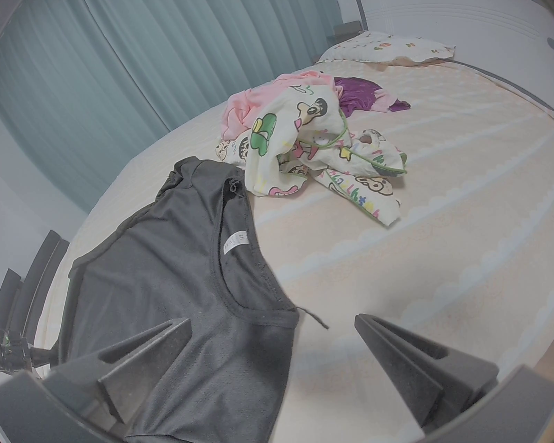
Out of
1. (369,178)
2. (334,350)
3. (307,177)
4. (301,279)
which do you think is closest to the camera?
(334,350)

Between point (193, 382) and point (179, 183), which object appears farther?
point (179, 183)

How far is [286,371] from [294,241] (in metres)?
0.116

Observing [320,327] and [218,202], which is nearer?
[320,327]

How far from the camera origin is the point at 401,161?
169mm

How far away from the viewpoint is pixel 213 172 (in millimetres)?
297

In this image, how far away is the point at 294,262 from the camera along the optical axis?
0.545 feet

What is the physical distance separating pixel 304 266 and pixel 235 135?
0.239m

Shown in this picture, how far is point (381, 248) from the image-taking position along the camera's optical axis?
144 millimetres

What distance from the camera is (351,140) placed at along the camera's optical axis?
0.621ft

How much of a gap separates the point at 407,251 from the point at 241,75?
161.9cm

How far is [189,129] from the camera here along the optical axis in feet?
2.622

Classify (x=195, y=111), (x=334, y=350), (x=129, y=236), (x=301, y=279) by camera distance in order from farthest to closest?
(x=195, y=111), (x=129, y=236), (x=301, y=279), (x=334, y=350)

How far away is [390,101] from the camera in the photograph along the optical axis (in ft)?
0.983

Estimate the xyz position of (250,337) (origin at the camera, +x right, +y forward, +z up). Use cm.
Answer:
(-2.1, 12.8, -9.4)

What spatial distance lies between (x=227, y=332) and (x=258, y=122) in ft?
0.710

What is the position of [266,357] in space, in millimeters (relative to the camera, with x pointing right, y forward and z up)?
(-7, 114, -102)

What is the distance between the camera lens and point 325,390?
9.0 centimetres

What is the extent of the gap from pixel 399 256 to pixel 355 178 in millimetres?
89

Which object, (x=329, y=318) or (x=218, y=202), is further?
(x=218, y=202)

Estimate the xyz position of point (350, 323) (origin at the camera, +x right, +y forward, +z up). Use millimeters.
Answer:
(55, 115, -74)

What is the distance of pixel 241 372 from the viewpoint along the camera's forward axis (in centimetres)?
11.1
